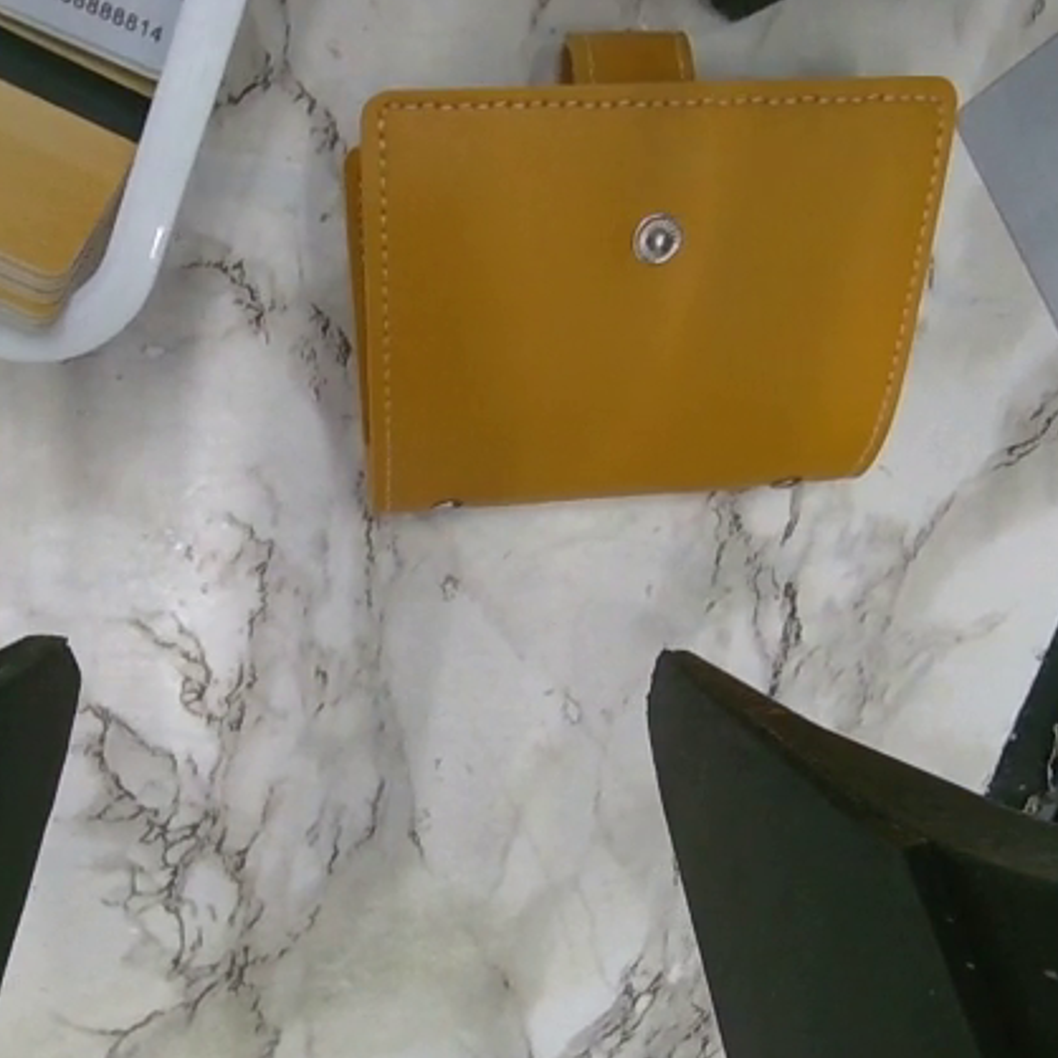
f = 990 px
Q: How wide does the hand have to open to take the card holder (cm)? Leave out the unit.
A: 10.5
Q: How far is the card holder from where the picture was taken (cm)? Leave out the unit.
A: 17.8
